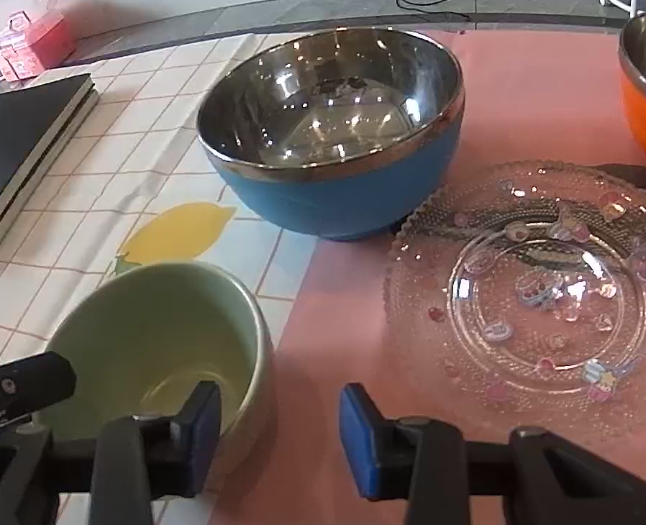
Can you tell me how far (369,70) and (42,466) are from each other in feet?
0.81

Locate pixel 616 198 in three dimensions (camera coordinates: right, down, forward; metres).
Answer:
(0.146, -0.032, 0.240)

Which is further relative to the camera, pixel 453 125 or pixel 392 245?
pixel 392 245

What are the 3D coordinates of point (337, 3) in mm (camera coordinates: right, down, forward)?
(50, -735, 1418)

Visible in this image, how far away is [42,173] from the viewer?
390mm

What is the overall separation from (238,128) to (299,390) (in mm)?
133

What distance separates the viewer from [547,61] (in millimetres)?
345

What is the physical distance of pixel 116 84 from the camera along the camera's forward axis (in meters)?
0.47

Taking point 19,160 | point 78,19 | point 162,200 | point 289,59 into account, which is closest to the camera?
point 289,59

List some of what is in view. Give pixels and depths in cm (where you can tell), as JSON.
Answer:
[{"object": "clear glass plate", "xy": [548, 287]}, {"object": "pink mat", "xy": [526, 93], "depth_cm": 32.5}, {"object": "blue steel-lined bowl", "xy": [332, 136], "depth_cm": 26.8}]

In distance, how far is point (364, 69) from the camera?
271 millimetres

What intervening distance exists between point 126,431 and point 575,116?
1.024 feet

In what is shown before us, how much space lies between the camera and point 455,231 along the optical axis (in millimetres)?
257

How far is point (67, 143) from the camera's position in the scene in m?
0.42

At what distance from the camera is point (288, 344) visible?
0.24 meters

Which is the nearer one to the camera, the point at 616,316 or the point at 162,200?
the point at 616,316

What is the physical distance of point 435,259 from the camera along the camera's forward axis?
250 mm

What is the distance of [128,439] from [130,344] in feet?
0.48
